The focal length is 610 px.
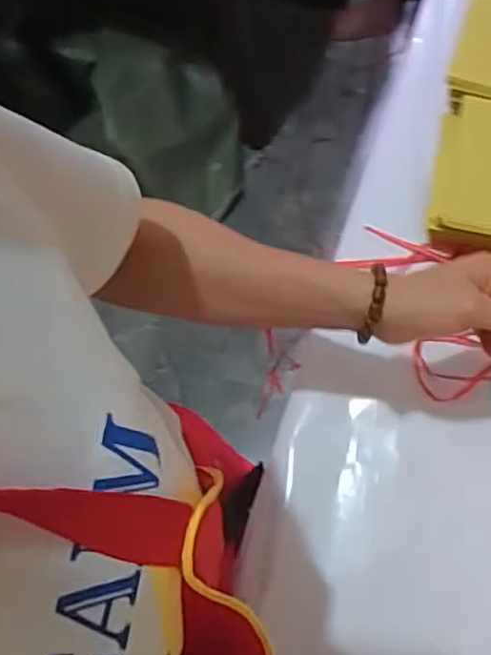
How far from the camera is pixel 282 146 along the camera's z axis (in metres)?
1.720

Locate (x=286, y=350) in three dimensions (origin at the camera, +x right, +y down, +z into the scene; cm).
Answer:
(11.7, 5.5, 146.7)

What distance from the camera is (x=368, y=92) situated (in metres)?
1.790

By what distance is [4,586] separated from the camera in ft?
0.694

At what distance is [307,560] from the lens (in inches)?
18.88

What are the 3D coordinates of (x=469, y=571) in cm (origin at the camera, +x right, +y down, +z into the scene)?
(17.5, 18.7, 44.2)

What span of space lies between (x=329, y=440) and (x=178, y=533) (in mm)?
262

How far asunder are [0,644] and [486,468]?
1.228 ft

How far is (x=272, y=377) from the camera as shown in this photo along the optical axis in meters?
1.456

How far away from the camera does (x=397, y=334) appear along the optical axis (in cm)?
38.2

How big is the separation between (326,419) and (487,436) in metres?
0.135

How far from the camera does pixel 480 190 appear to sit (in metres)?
0.637

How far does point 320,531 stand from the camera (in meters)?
0.485

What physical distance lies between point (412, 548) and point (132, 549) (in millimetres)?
295

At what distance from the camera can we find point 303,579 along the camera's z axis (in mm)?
474

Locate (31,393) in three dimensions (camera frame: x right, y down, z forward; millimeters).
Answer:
(-68, 22, 228)
